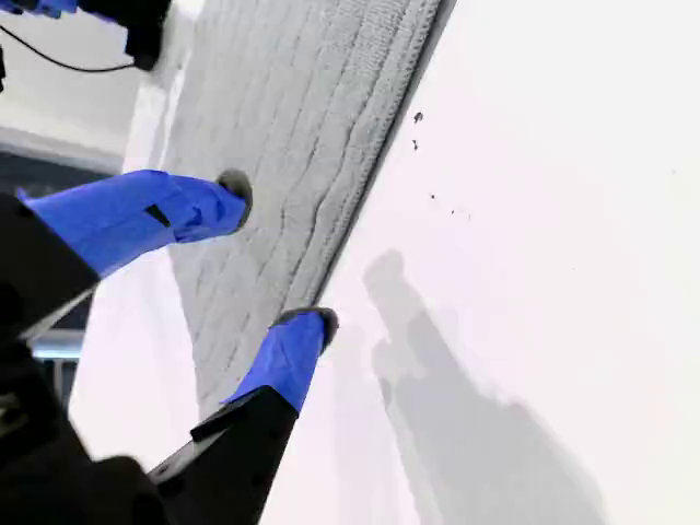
Tell me the distance from the viewpoint to the point at x=330, y=427.

The distance between the lens and the point at x=330, y=427 is 168 mm.

Find the towel. Give the pixel, then the depth in mm. (Use "absent" if it's out of view.)

x=295, y=132, 227 mm

Need the closer of the point at x=257, y=243 and the point at x=348, y=133 to the camera.

In the depth comparison of the point at x=257, y=243 and the point at x=348, y=133, the closer one is the point at x=348, y=133.

